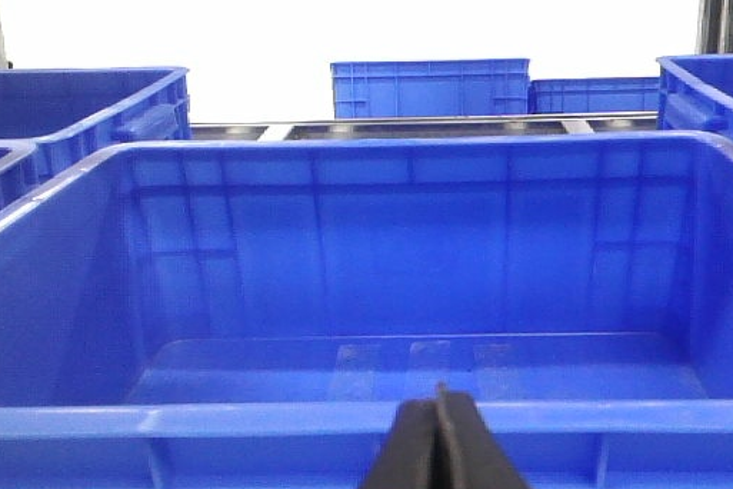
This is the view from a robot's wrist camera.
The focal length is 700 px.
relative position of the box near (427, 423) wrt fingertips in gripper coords From the current fingertip position, the box near (427, 423) is reached by moving 0.002m to the left, 0.013m up and 0.012m back.
